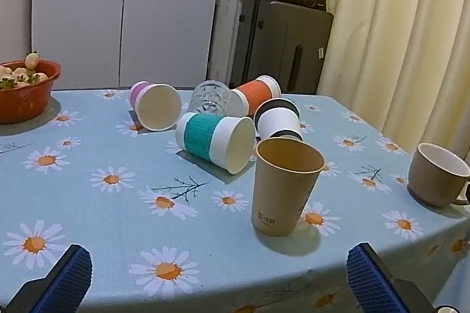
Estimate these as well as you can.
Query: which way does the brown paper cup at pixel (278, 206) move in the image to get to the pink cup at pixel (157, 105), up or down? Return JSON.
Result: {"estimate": "up"}
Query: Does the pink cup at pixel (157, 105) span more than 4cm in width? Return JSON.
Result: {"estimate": true}
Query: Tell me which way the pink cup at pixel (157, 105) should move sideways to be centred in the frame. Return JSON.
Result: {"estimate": "right"}
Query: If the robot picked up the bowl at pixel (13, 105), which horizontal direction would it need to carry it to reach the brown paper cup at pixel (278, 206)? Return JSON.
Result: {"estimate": "right"}
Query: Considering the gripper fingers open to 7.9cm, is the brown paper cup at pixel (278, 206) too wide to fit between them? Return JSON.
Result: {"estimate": false}
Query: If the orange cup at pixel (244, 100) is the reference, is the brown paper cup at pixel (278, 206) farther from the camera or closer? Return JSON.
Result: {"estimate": "closer"}
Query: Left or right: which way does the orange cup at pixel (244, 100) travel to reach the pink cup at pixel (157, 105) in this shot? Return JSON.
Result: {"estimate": "left"}
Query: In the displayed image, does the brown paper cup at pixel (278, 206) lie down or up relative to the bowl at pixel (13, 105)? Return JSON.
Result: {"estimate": "down"}
